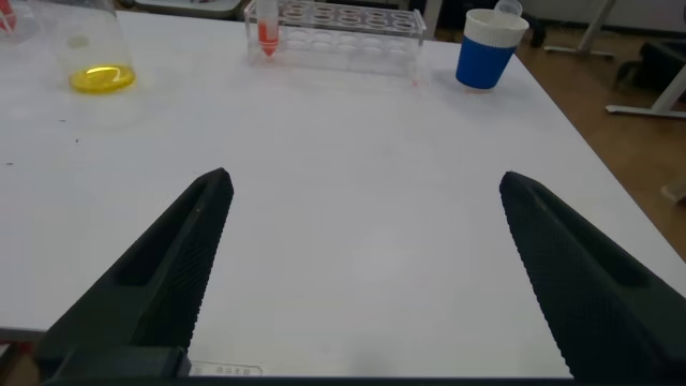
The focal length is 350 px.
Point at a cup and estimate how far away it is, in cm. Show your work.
Pixel: (491, 41)
Endpoints: (479, 88), (496, 26)
Apparent size = √((496 - 479)² + (88 - 26)²) = 64 px
Real size ≈ 8.5 cm
Distance from the camera = focal length × real size / apparent size = 350 × 8.5 / 64 = 46.5 cm
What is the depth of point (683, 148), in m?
1.799
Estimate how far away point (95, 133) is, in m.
0.357
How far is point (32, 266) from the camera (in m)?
0.244
